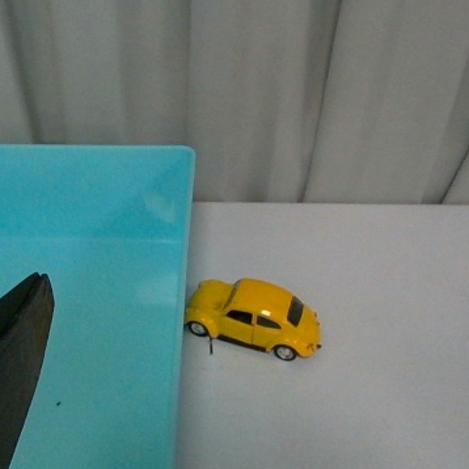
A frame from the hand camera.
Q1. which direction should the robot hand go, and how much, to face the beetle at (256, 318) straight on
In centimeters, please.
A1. right 2.9 cm, then down 22.4 cm

